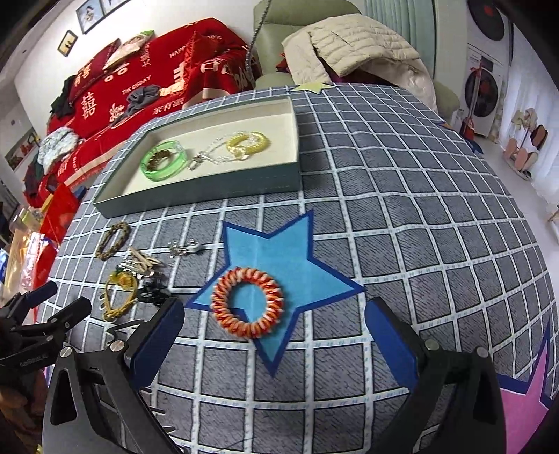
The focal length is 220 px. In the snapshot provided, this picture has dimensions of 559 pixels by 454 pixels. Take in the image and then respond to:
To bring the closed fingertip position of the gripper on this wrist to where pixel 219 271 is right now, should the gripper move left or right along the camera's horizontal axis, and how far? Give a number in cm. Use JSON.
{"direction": "left", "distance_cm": 4.6}

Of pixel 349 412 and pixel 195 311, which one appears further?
pixel 195 311

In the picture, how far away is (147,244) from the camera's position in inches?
8.11

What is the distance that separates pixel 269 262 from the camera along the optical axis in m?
0.172

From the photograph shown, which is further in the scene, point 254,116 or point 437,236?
point 254,116

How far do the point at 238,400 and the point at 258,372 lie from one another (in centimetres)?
2.6

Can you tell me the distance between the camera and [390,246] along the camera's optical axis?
161 millimetres

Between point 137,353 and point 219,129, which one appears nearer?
point 137,353

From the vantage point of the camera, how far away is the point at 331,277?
15.6cm

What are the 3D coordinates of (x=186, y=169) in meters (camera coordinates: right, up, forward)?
(-0.120, 0.095, 0.269)

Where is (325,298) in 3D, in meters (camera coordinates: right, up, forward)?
(0.037, -0.043, 0.148)

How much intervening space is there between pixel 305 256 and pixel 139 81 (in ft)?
6.248

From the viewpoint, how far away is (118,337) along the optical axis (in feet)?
0.484

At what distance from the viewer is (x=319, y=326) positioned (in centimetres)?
13.7

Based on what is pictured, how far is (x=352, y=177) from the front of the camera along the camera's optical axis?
0.698ft

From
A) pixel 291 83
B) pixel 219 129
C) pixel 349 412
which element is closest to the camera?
pixel 349 412

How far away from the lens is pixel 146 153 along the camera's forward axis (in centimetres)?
34.3

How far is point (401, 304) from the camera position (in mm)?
132

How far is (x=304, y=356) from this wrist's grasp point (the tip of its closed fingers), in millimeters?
46

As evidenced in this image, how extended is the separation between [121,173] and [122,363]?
34.4cm

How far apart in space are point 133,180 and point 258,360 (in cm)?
33.0

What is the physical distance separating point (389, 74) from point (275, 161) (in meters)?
0.683

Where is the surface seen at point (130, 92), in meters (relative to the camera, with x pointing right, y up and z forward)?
(-1.161, 1.193, 1.148)

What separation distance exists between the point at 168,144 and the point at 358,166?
0.278 m

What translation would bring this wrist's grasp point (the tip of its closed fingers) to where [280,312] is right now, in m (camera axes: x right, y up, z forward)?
(0.004, -0.014, 0.013)

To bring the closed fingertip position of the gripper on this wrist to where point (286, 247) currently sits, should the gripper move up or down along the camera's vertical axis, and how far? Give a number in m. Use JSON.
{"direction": "up", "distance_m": 0.029}

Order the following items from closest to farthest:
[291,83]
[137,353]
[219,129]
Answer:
1. [137,353]
2. [219,129]
3. [291,83]
